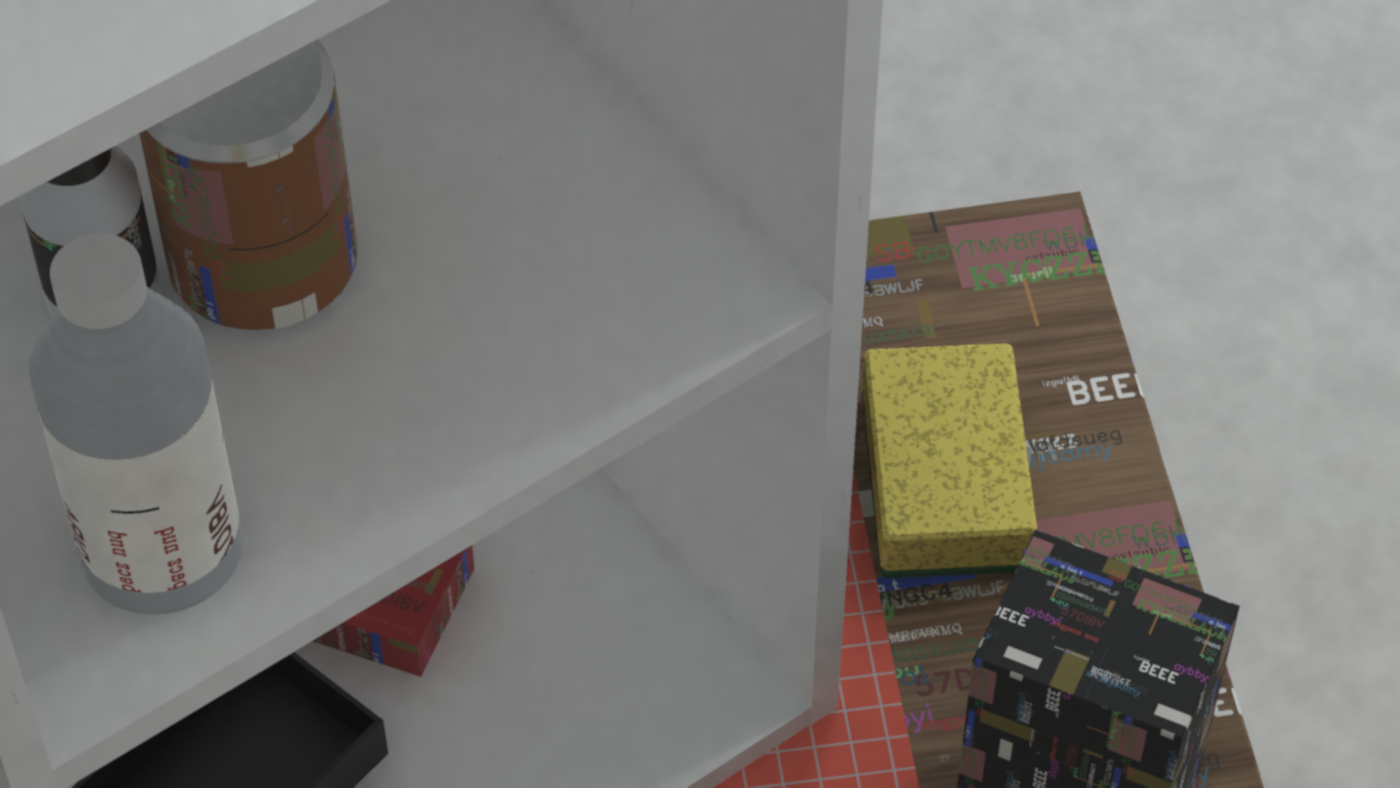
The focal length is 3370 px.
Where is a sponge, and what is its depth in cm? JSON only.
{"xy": [947, 460], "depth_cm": 161.2}
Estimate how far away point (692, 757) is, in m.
1.540
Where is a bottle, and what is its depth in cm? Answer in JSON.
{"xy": [134, 433], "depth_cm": 113.5}
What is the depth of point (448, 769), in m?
1.537
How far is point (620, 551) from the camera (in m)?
1.606
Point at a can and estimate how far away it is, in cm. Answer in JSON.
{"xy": [257, 196], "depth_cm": 123.1}
